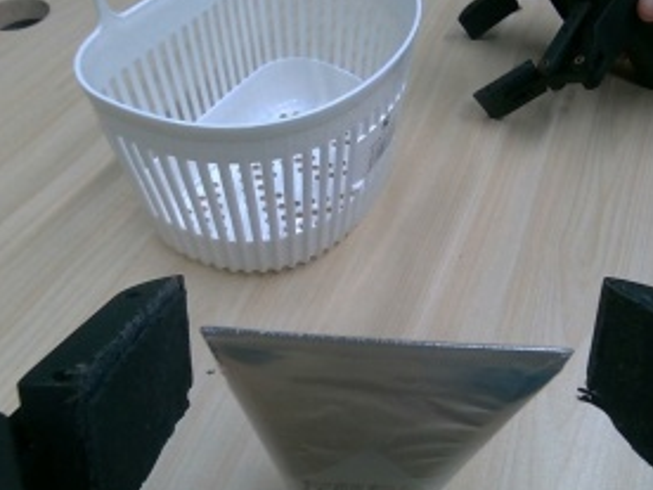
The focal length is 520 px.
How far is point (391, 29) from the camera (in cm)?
26.3
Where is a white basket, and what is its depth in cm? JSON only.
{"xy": [242, 76], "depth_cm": 30.1}
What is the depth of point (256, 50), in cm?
30.0
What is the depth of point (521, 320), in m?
0.254
